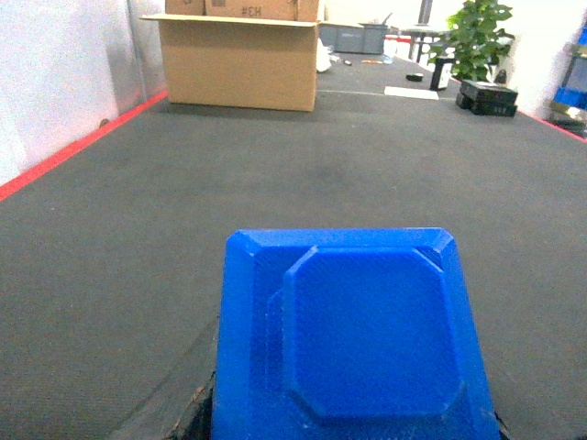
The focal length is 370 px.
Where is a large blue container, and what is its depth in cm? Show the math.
Position in the image: (347, 341)
Endpoints: (219, 334), (475, 334)
Apparent size = 475 − 219 = 256 px
True size ≈ 4.5 cm
Distance from the camera = focal length × true size / apparent size = 370 × 4.5 / 256 = 6.5 cm
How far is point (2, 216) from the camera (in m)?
0.549
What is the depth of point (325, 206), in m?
0.623
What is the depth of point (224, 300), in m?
0.066
